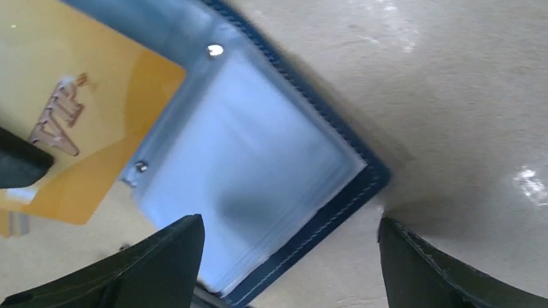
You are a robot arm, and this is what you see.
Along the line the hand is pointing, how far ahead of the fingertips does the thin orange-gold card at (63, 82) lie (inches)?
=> 0.6 in
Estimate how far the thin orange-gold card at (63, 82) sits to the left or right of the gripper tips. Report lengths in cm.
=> 6.8 cm to the left
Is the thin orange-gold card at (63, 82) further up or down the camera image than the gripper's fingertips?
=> up
